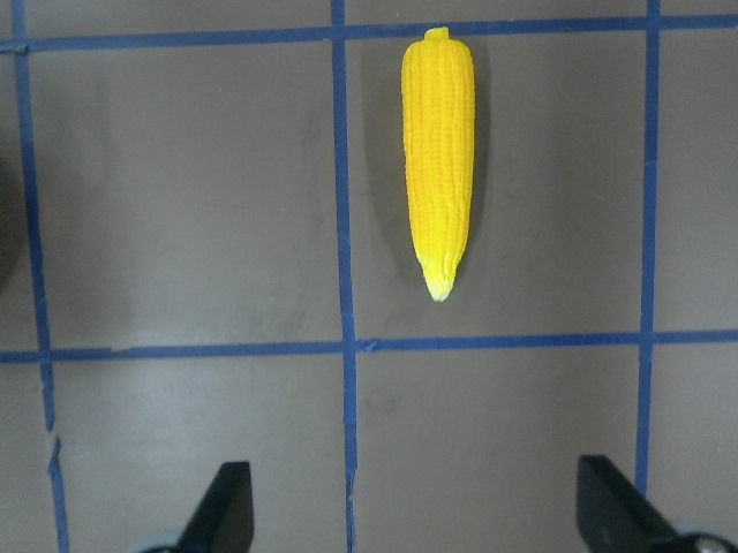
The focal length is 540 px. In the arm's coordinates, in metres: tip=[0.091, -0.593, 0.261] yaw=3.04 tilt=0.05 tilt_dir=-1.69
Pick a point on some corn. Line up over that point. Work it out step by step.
Corn: at (436, 62)
Going straight down, the gripper lands at: (389, 334)
Error right in the picture ~ 0.034 m
Error up in the picture ~ 0.192 m
Picture right, in the arm's axes = (cos(yaw), sin(yaw)) = (cos(3.04), sin(3.04)) = (-0.995, 0.101)
Picture up, in the arm's axes = (-sin(yaw), cos(yaw)) = (-0.101, -0.995)
Move = error right * picture right + error up * picture up = 0.034 * (-0.995, 0.101) + 0.192 * (-0.101, -0.995) = (-0.053, -0.188) m
Goal = tip + move = (0.091, -0.593) + (-0.053, -0.188) = (0.038, -0.781) m
Length of the move = sqrt((-0.053)**2 + (-0.188)**2) = 0.195 m
Lined up already (within 0.02 m)? 0.195 >= 0.02, so no
